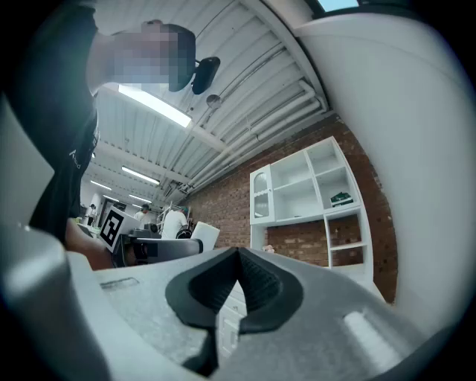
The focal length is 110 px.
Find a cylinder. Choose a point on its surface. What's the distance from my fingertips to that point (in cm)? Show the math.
Where the fingertips would meet: at (231, 241), depth ≈ 10.7 cm
Cylinder: at (206, 237), depth ≈ 16.0 cm
Forward = object depth − fingertip depth = 16.0 − 10.7 = 5.3 cm
Right of the fingertips ≈ -4.2 cm
Down from the fingertips ≈ 2.1 cm
Total distance = √(forward² + right² + down²) = √(5.3² + (-4.2)² + 2.1²) = 7.1 cm
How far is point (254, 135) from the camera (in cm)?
172.2
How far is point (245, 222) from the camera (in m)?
1.72
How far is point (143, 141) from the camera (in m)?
2.23
